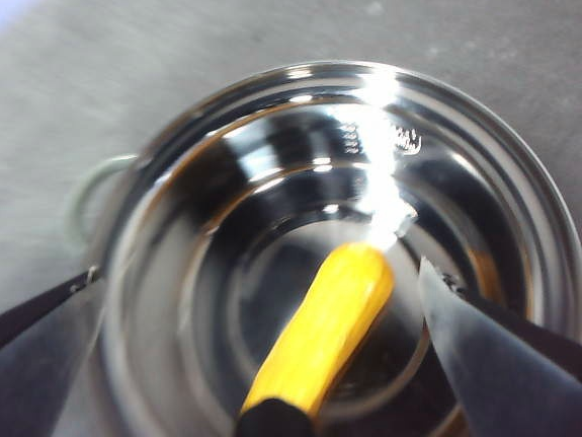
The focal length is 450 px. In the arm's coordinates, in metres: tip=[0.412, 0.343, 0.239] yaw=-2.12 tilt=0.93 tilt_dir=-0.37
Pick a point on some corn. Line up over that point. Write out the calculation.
Corn: at (324, 329)
Where the gripper would land: (317, 361)
Gap right in the picture ≈ 0.005 m
Gap up in the picture ≈ 0.016 m
Picture right, in the arm's axes = (cos(yaw), sin(yaw)) = (cos(-2.12), sin(-2.12)) = (-0.522, -0.853)
Picture up, in the arm's axes = (-sin(yaw), cos(yaw)) = (0.853, -0.522)
Move = gap right * picture right + gap up * picture up = 0.005 * (-0.522, -0.853) + 0.016 * (0.853, -0.522) = (0.011, -0.013) m
Goal = tip + move = (0.412, 0.343) + (0.011, -0.013) = (0.423, 0.330) m
Distance to move = sqrt(0.011^2 + (-0.013)^2) = 0.017 m
Already lined up (within 0.02 m)? 0.017 < 0.02, so yes
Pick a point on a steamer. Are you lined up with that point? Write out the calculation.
Steamer: at (278, 244)
Where the gripper would land: (317, 361)
Gap right in the picture ≈ -0.029 m
Gap up in the picture ≈ 0.089 m
Picture right, in the arm's axes = (cos(yaw), sin(yaw)) = (cos(-2.12), sin(-2.12)) = (-0.522, -0.853)
Picture up, in the arm's axes = (-sin(yaw), cos(yaw)) = (0.853, -0.522)
Move = gap right * picture right + gap up * picture up = -0.029 * (-0.522, -0.853) + 0.089 * (0.853, -0.522) = (0.091, -0.022) m
Goal = tip + move = (0.412, 0.343) + (0.091, -0.022) = (0.503, 0.321) m
Distance to move = sqrt(0.091^2 + (-0.022)^2) = 0.094 m
Lined up (within 0.02 m)? 0.094 >= 0.02, so no
